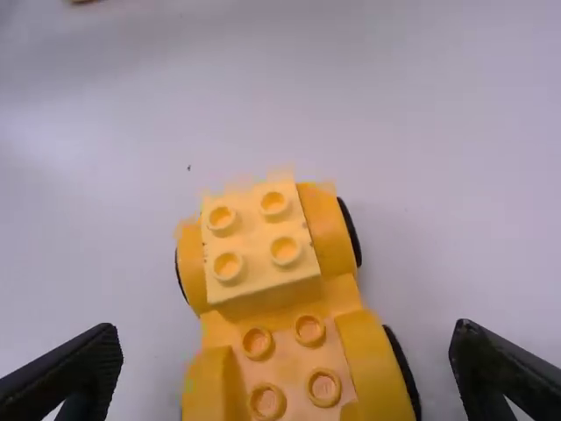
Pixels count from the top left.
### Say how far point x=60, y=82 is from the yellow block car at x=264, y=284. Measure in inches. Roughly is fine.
10

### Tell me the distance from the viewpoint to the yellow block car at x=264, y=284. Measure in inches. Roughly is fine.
4

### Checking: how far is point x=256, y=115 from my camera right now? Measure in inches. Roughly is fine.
7

